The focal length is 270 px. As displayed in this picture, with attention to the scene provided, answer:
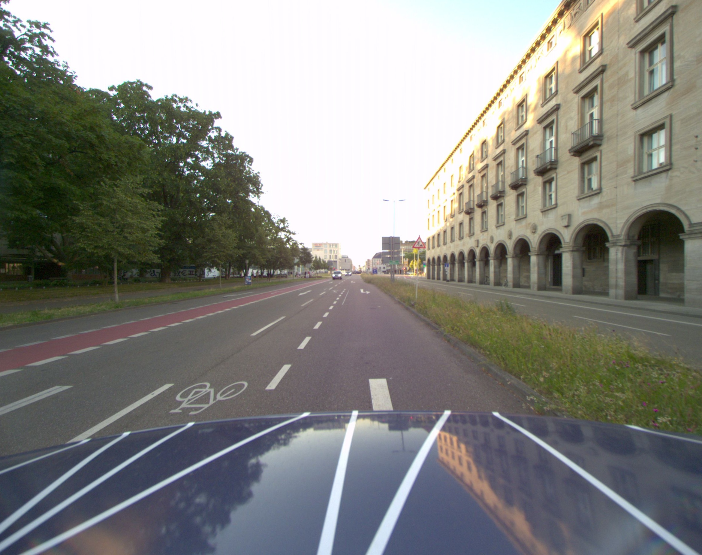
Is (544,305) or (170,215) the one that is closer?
(544,305)

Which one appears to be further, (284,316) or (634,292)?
(634,292)

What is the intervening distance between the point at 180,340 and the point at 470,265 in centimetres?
3593

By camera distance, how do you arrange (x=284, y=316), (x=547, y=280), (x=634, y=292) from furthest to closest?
(x=547, y=280) → (x=634, y=292) → (x=284, y=316)

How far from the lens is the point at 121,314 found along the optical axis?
12.5m

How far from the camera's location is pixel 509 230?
26.3m

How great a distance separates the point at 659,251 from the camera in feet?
52.7

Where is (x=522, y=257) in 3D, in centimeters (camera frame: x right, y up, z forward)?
(1902, 227, 3001)

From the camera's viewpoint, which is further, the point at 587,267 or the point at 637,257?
the point at 587,267

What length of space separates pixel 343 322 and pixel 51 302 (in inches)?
667

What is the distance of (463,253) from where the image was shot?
39482 millimetres

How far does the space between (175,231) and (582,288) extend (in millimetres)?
33446

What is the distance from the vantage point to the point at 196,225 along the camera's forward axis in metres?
25.7

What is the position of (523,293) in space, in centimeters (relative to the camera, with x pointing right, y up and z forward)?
(1356, -128, 2122)

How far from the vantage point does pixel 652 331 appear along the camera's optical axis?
8.12m

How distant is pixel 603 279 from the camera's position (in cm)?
1995

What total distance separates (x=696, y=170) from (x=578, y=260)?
301 inches

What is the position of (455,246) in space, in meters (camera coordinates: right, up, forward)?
(15.90, 4.73, 41.19)

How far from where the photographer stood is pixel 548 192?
21111 millimetres

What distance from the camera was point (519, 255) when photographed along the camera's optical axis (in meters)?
25.5

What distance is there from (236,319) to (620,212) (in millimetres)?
20564

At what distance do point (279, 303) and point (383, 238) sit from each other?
16715mm

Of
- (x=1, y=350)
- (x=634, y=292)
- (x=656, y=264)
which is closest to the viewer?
(x=1, y=350)
